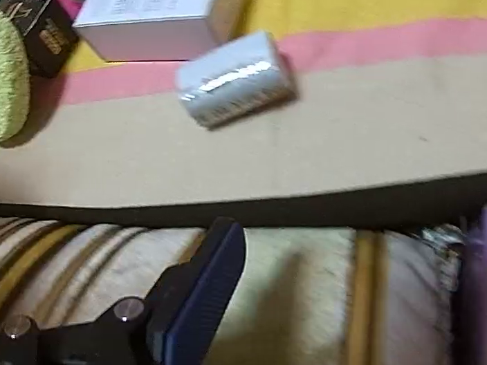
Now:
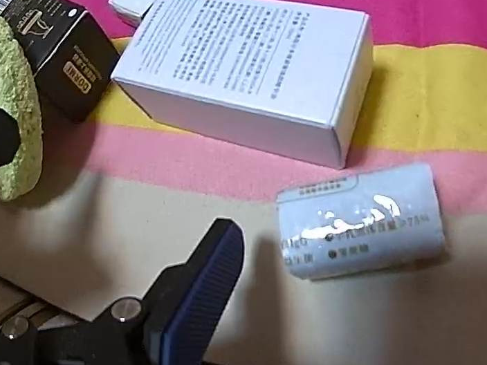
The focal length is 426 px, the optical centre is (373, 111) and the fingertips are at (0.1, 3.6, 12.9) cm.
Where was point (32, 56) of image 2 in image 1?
[19, 27]
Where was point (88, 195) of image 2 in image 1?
[61, 122]
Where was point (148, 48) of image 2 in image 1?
[95, 4]
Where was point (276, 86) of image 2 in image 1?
[172, 3]
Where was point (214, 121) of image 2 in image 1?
[139, 39]
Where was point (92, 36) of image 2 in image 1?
[58, 12]
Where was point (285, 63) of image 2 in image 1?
out of view
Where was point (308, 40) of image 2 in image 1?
out of view
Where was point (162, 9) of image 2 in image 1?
out of view
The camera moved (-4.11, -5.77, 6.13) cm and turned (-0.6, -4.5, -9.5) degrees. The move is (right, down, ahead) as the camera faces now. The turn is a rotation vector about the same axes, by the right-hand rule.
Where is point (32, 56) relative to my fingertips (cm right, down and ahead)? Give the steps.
Match in image 1: (19, 27)
Lens distortion: too large to triangulate
Depth by eye ≈ 12.6 cm
Right of the camera ≈ -13.3 cm
Down from the camera ≈ -2.2 cm
Offset = (right, down, depth) - fingertips = (-13.3, -2.2, 12.6) - (0.1, 3.6, 12.9) = (-13.4, -5.8, -0.3) cm
Between the fingers? no
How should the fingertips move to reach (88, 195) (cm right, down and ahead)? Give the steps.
Match in image 1: (61, 122)
Lens distortion: too large to triangulate
Depth by eye ≈ 14.1 cm
Right of the camera ≈ -11.5 cm
Down from the camera ≈ 3.4 cm
Offset = (right, down, depth) - fingertips = (-11.5, 3.4, 14.1) - (0.1, 3.6, 12.9) = (-11.6, -0.2, 1.2) cm
Between the fingers? no
